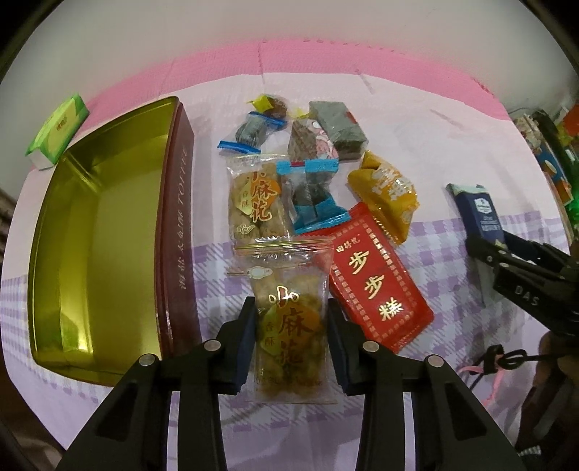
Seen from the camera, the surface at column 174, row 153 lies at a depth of 139 millimeters.
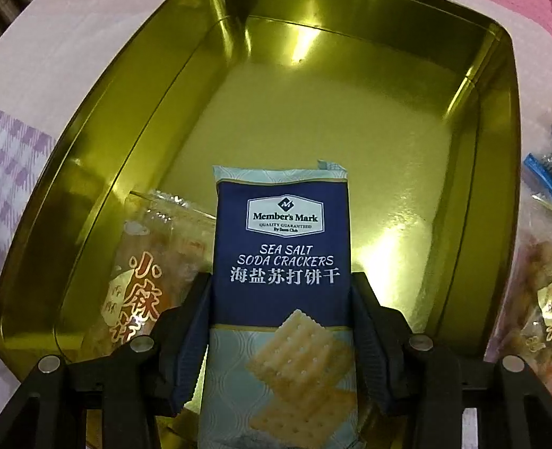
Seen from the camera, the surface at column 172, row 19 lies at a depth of 144 millimeters.
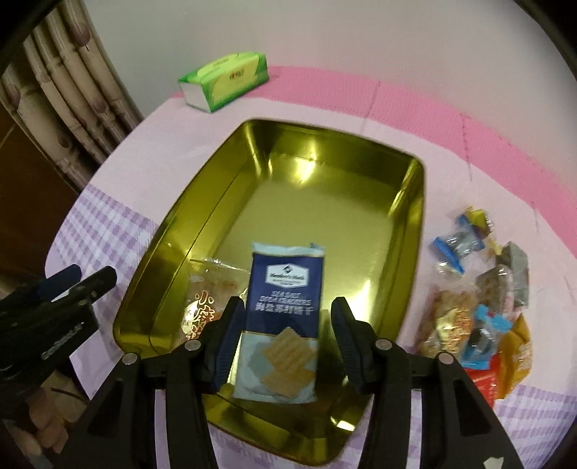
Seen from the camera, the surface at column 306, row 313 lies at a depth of 147 millimeters.
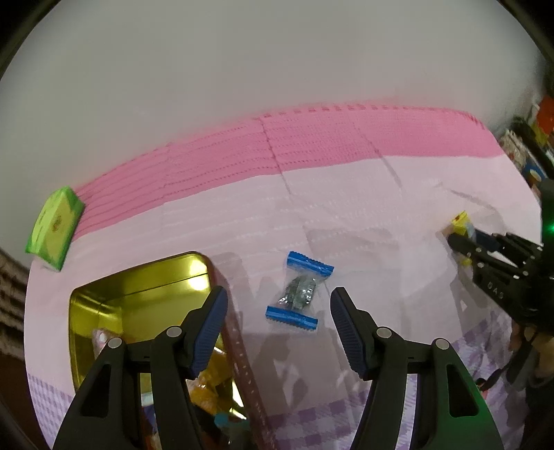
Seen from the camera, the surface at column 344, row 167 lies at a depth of 251 millimeters.
